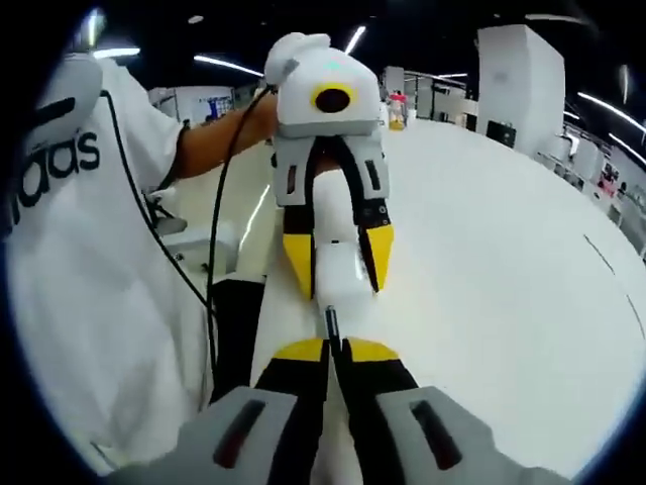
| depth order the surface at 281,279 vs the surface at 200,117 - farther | surface at 200,117 |
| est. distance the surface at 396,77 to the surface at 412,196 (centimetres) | 732.7 |
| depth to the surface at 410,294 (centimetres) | 16.6 |
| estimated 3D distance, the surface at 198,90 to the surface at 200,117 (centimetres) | 90.2 |
